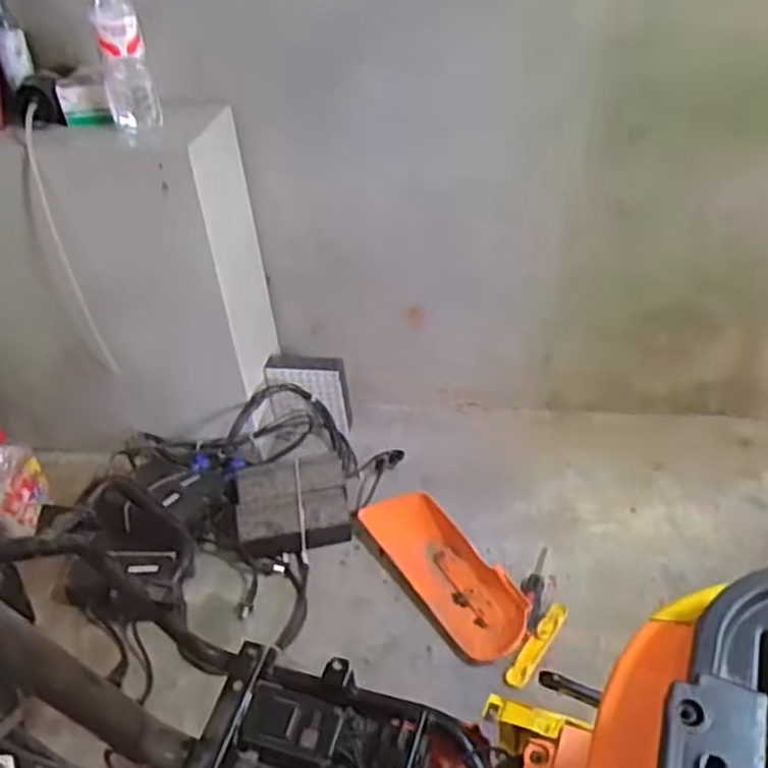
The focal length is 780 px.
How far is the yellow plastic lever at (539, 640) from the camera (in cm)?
107.4
